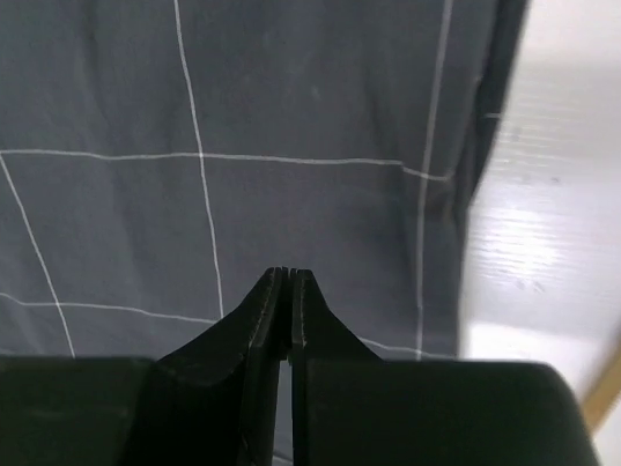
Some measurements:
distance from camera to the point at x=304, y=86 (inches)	6.3
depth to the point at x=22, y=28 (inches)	6.8
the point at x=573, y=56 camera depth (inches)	5.6
